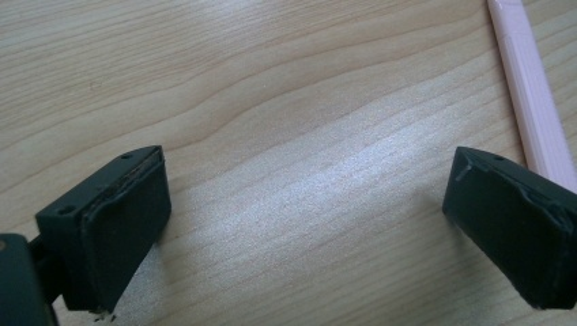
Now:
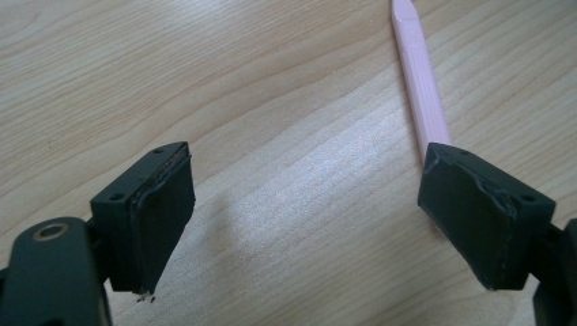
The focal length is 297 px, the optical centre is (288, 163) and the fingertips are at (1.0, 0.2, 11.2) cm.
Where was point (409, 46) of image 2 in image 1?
[512, 31]
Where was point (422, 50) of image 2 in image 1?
[528, 38]
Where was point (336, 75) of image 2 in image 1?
[423, 55]
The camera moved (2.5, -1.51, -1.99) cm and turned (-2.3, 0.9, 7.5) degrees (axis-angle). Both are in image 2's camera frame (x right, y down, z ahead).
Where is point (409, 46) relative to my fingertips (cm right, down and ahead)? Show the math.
In image 1: (512, 31)
Lens distortion: small
With the camera's turn undone = (512, 31) rotated by (2.3, -0.9, -7.5) degrees = (489, -10)
Disparity in x = 489 - 409 = 80 px
Pixels from centre = 489 - 288 = 201 px
Depth = (focal length * move right - pixels from centre * move ahead) / disparity = (297 * 2.5 - 201 * (-1.99)) / 80 = (742.5 - (-399.99)) / 80 = 1142.49 / 80 = 14.3 cm
Right of the camera = (x - centre x) * depth / focal length = (409 - 288) * 14.3 / 297 = 5.8 cm
Down from the camera = (y - centre y) * depth / focal length = (46 - 163) * 14.3 / 297 = -5.6 cm
Offset = (right, down, depth) - fingertips = (5.8, -5.6, 14.3) - (1.0, 0.2, 11.2) = (4.8, -5.8, 3.1) cm
Between the fingers? no
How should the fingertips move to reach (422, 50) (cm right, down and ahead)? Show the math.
In image 1: (528, 38)
Lens distortion: small
With the camera's turn undone = (528, 38) rotated by (2.3, -0.9, -7.5) degrees = (506, -5)
Disparity in x = 506 - 422 = 84 px
Pixels from centre = 506 - 288 = 218 px
Depth = (focal length * move right - pixels from centre * move ahead) / disparity = (297 * 2.5 - 218 * (-1.99)) / 84 = (742.5 - (-433.82)) / 84 = 1176.32 / 84 = 14.0 cm
Right of the camera = (x - centre x) * depth / focal length = (422 - 288) * 14.0 / 297 = 6.3 cm
Down from the camera = (y - centre y) * depth / focal length = (50 - 163) * 14.0 / 297 = -5.3 cm
Offset = (right, down, depth) - fingertips = (6.3, -5.3, 14.0) - (1.0, 0.2, 11.2) = (5.3, -5.5, 2.8) cm
Between the fingers? no
